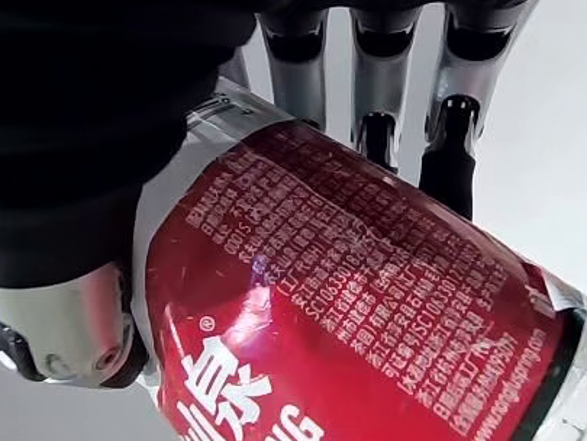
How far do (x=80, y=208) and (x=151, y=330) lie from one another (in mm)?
31

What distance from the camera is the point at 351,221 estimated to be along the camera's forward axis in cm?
7.8

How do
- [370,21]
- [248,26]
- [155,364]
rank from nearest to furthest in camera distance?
[248,26]
[155,364]
[370,21]

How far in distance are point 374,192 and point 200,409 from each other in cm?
5.0

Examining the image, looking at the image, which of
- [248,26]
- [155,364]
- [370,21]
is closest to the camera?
[248,26]

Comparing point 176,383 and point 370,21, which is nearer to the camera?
point 176,383

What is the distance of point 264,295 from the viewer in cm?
7.4

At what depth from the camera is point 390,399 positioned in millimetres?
67

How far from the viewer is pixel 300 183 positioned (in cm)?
8.2

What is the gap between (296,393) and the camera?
0.070 meters

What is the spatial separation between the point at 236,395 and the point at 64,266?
35 mm

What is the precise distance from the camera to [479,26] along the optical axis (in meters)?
0.108

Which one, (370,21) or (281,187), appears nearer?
(281,187)

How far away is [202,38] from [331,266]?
0.132 feet

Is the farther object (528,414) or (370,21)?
(370,21)

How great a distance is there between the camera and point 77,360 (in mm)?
87

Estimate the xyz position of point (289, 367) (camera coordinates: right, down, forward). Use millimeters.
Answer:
(-1, 24, 71)

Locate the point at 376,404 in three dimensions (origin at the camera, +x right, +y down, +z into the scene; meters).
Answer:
(0.013, 0.029, 0.067)

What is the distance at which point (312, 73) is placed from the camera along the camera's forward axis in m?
0.145

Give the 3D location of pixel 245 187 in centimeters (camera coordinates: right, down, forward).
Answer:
(-0.9, -0.6, 8.1)

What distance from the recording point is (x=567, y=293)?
77mm

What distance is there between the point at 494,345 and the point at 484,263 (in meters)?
0.016
